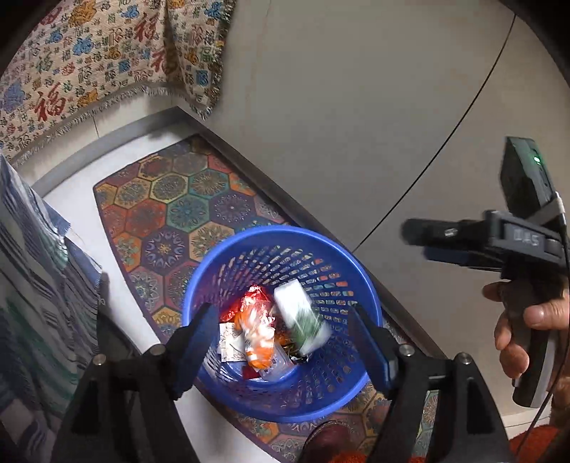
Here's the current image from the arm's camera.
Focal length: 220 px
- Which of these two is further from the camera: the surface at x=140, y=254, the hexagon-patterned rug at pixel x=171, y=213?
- the hexagon-patterned rug at pixel x=171, y=213
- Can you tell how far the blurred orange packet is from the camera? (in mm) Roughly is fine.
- 355 mm
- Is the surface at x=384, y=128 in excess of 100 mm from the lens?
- yep
